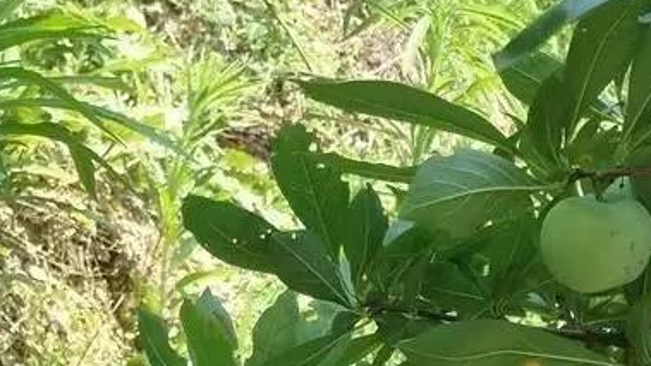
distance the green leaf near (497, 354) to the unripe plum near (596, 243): 0.06 metres
